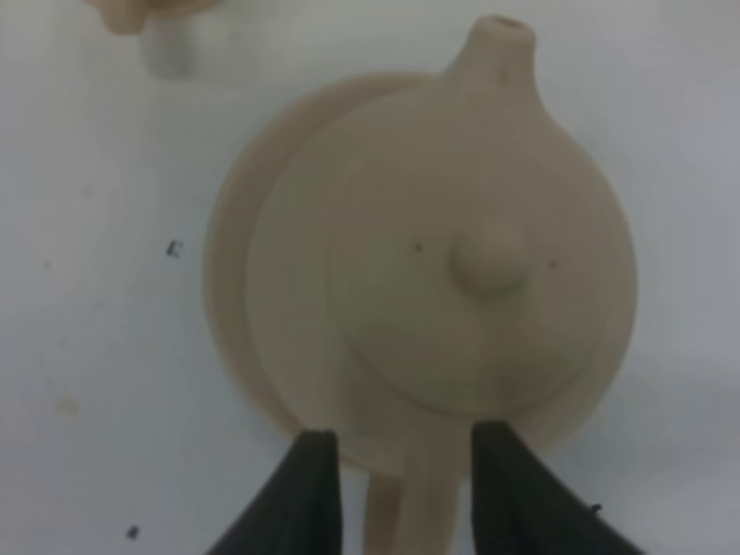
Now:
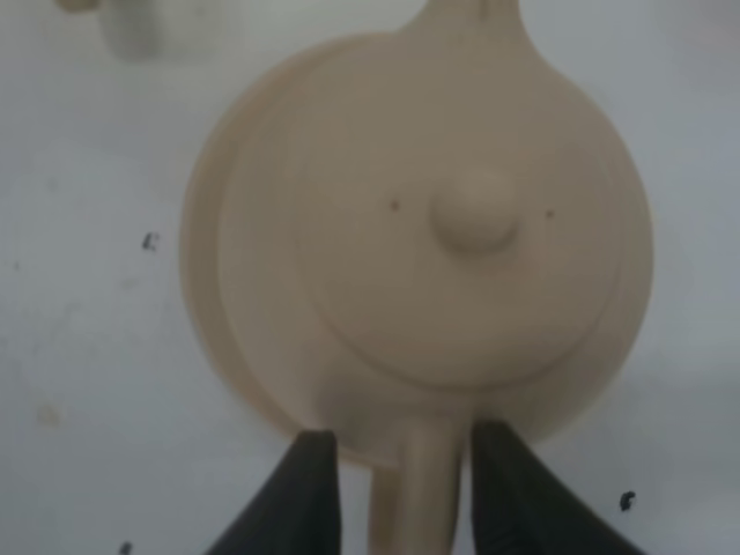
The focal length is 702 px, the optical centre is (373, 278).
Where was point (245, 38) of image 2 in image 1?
[274, 67]
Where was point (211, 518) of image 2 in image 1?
[214, 509]
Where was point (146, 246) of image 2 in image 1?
[169, 253]
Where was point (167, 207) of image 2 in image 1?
[191, 218]
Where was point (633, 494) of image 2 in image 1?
[599, 506]
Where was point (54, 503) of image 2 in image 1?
[70, 487]
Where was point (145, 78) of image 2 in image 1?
[178, 97]
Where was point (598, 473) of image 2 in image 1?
[569, 487]
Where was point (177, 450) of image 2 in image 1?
[187, 444]
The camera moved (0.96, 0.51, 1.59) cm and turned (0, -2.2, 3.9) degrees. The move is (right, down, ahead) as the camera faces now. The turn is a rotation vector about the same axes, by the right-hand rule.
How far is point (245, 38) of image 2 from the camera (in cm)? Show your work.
Same point in image 1: (274, 67)
Lens distortion: small
Without the rotation = (274, 67) rotated by (0, 2.2, -3.9) degrees = (287, 74)
Shift in x = 287 - 245 = 42 px
Pixels from centre = 287 - 373 = -86 px
Depth = (focal length * move right - pixels from centre * move ahead) / shift = (702 * 0.96 - (-86) * 1.59) / 42 = (673.92 - (-136.74)) / 42 = 810.66 / 42 = 19.3 cm
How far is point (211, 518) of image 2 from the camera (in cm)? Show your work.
Same point in image 1: (214, 509)
Lens distortion: small
Without the rotation = (214, 509) rotated by (0, 2.2, -3.9) degrees = (258, 517)
Shift in x = 258 - 211 = 47 px
Pixels from centre = 258 - 373 = -115 px
Depth = (focal length * move right - pixels from centre * move ahead) / shift = (702 * 0.96 - (-115) * 1.59) / 47 = (673.92 - (-182.85)) / 47 = 856.77 / 47 = 18.2 cm
